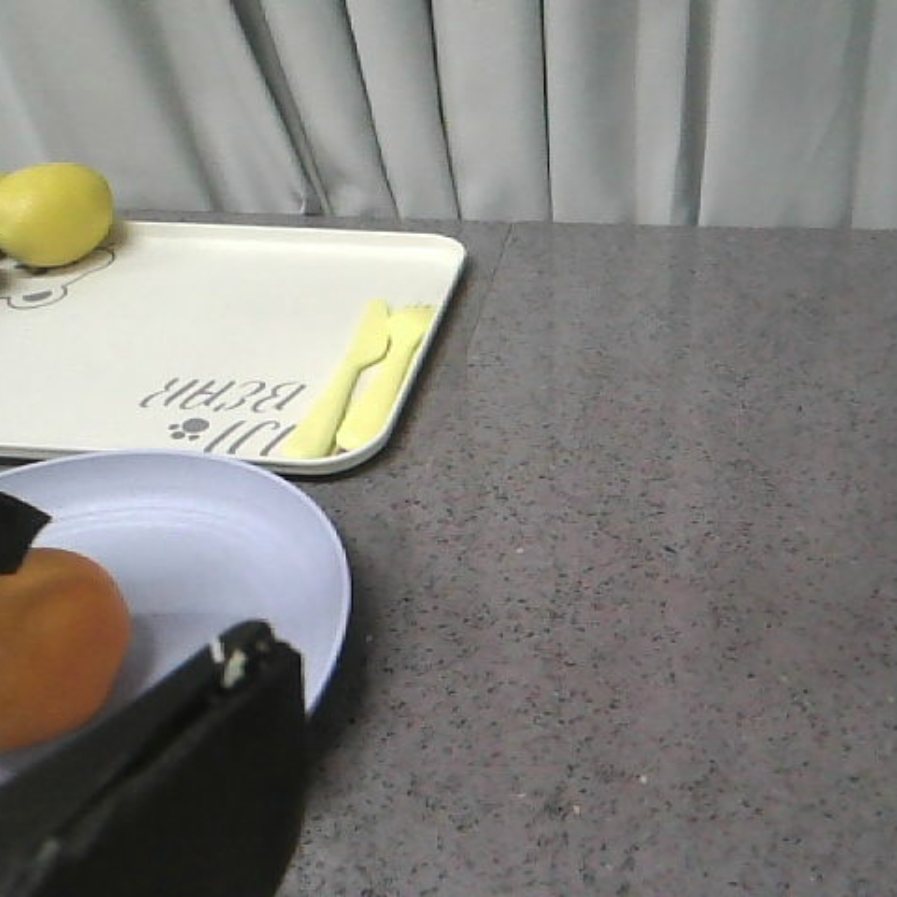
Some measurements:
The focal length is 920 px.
right of the claw: the orange at (58, 625)?
[A] No [B] Yes
Answer:
A
Give the horizontal offset in the image from the fingertips to the plate at (213, 542).
[A] left 17 centimetres [B] right 17 centimetres
Answer:
A
How much further along its pointing direction must the tool tip go to reach the level of the orange at (58, 625)?
[A] 17 centimetres [B] 9 centimetres [C] 33 centimetres [D] 4 centimetres
Answer:
A
In the direction the gripper is pointing, how far off is the plate at (213, 542)?
[A] 26 centimetres [B] 47 centimetres
Answer:
A
